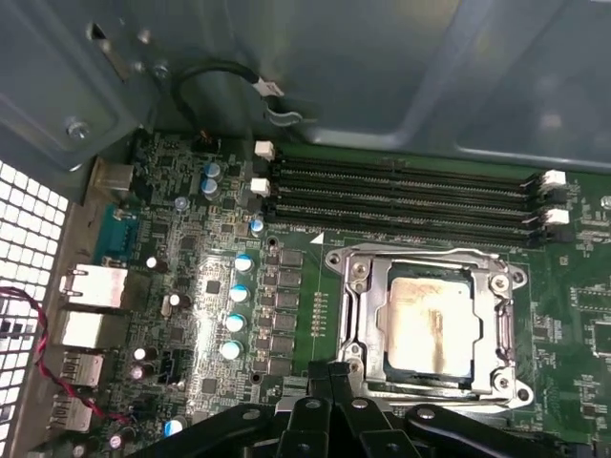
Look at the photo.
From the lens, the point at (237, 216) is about 197 mm away.
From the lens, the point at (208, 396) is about 175 mm away.
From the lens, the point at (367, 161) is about 204 mm away.
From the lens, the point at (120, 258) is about 188 mm away.
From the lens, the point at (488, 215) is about 197 mm away.
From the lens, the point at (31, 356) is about 145 mm away.
